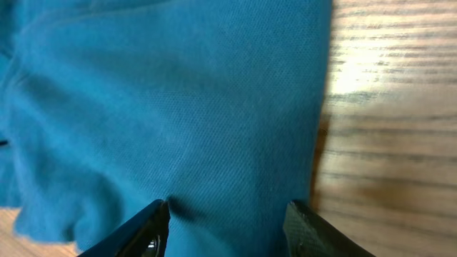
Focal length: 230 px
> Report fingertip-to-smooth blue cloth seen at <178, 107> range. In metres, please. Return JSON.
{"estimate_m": 0.059}
